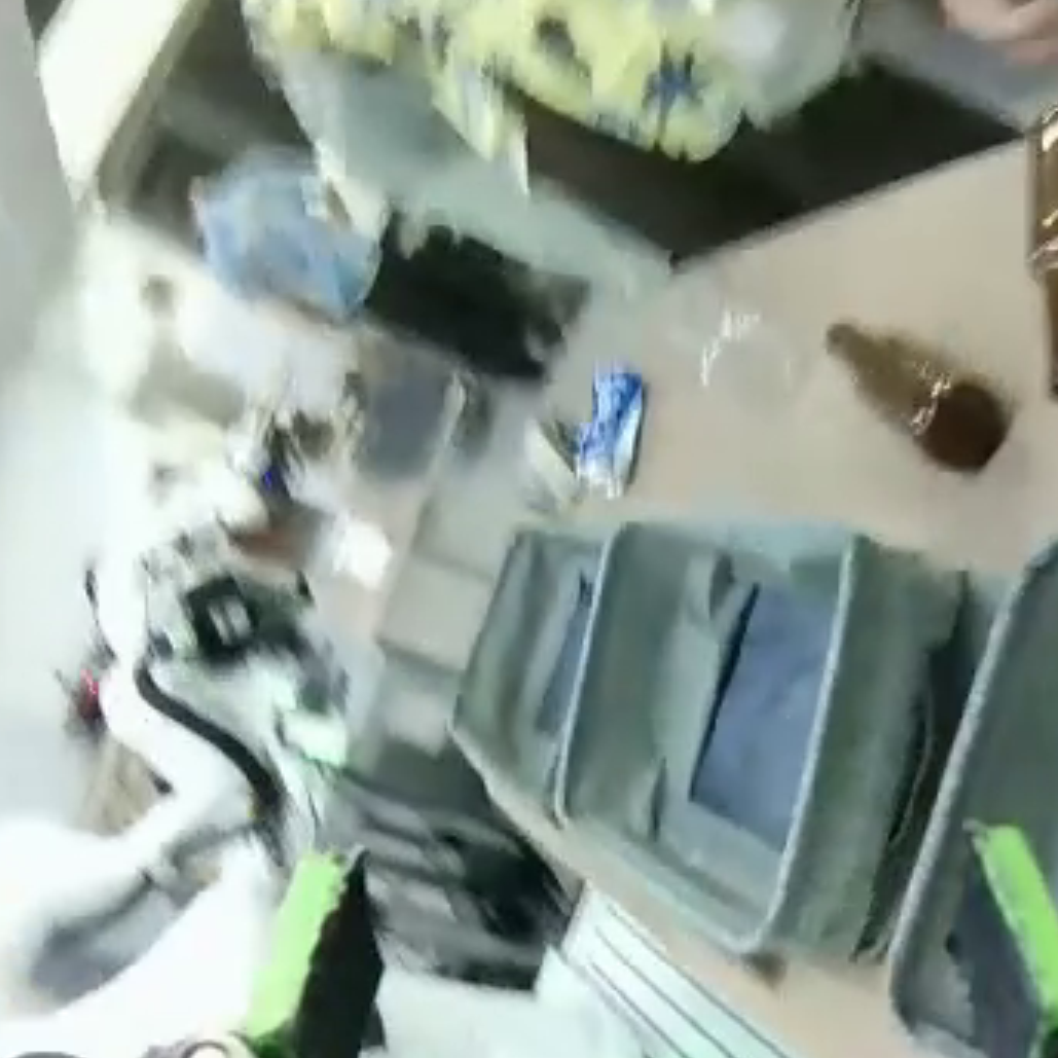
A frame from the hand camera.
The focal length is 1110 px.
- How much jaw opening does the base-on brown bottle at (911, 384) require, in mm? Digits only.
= 50
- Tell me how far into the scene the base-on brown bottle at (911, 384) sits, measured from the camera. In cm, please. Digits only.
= 64.0
